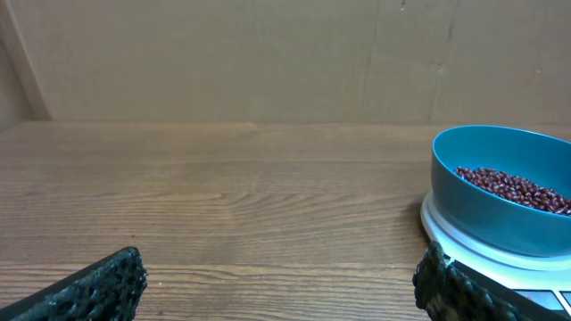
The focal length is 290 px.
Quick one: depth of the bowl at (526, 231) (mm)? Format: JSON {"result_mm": 231}
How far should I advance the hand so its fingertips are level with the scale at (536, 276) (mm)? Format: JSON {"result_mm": 117}
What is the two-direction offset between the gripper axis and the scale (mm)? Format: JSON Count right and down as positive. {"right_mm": 227, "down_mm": 136}
